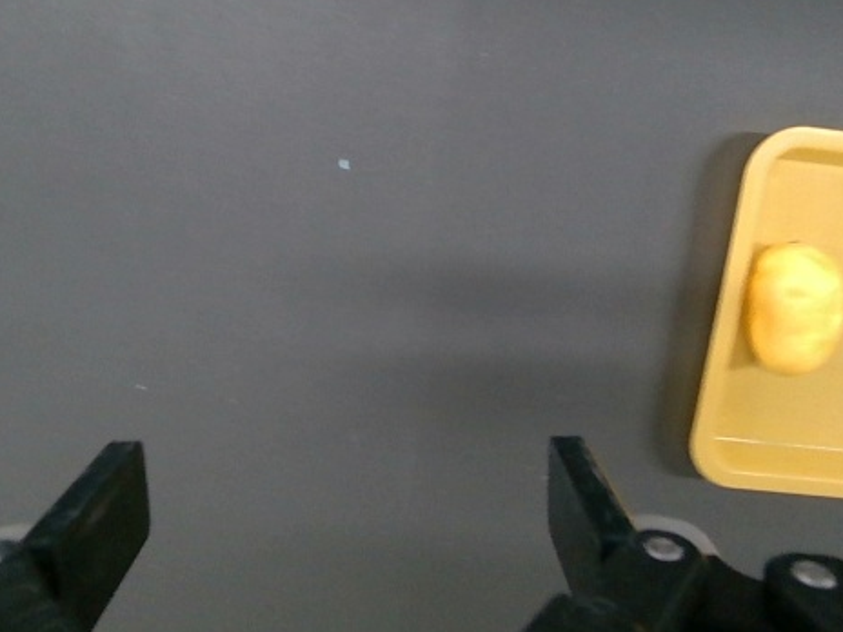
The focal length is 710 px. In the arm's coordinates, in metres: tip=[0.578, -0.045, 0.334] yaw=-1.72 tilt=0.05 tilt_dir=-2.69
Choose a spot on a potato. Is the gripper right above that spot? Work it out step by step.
Potato: pixel (798, 293)
Where the gripper would land: (366, 246)
Offset right in the picture ≈ 0.290 m
Offset up in the picture ≈ -0.033 m
Picture right, in the arm's axes = (cos(yaw), sin(yaw)) = (cos(-1.72), sin(-1.72)) = (-0.149, -0.989)
Picture up, in the arm's axes = (-sin(yaw), cos(yaw)) = (0.989, -0.149)
Move = offset right × picture right + offset up × picture up = 0.290 × (-0.149, -0.989) + (-0.033) × (0.989, -0.149) = (-0.076, -0.282) m
Goal = tip + move = (0.578, -0.045) + (-0.076, -0.282) = (0.502, -0.327) m
Distance to move = √((-0.076)² + (-0.282)²) = 0.292 m
Lined up (within 0.02 m)? 0.292 ≥ 0.02, so no
